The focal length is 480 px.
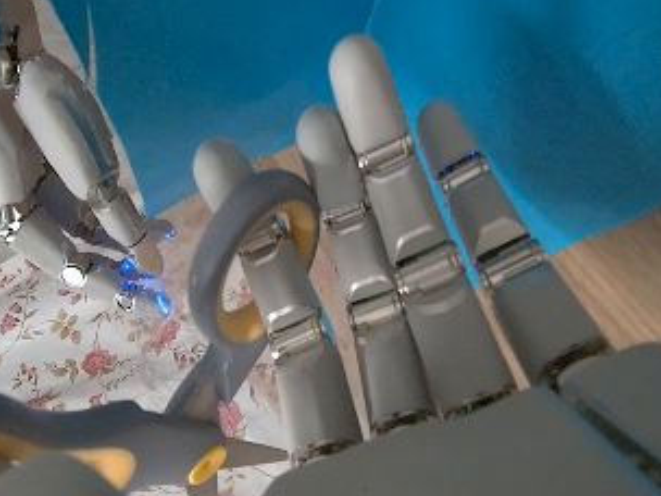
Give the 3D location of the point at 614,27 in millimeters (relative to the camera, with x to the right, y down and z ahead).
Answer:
(81, -57, 146)

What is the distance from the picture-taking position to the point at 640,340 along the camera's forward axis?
7.02 inches

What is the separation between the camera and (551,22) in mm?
165

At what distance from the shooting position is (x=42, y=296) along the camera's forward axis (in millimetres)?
900

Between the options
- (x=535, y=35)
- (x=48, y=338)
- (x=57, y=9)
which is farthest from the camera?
(x=48, y=338)

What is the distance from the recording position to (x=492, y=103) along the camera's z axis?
20.2 cm

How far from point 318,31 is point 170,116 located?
0.08 metres

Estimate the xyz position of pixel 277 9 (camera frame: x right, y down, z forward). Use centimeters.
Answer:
(-2.1, -8.3, 19.8)

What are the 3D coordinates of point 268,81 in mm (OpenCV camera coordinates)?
(-29, -69, 233)

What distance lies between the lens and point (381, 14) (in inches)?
9.77

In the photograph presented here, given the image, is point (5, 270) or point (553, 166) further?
point (5, 270)

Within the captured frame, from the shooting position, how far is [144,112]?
177 mm

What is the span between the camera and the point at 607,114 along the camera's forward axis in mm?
158

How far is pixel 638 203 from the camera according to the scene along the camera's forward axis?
15.9cm

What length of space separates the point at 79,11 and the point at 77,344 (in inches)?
33.98

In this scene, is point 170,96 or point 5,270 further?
point 5,270

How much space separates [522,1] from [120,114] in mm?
138

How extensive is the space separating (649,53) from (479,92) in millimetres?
72

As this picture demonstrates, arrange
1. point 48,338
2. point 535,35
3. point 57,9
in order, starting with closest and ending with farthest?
point 57,9 < point 535,35 < point 48,338

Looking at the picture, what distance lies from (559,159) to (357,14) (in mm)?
120

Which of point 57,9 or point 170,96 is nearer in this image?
point 57,9

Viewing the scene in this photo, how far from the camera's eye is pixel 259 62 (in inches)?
8.45
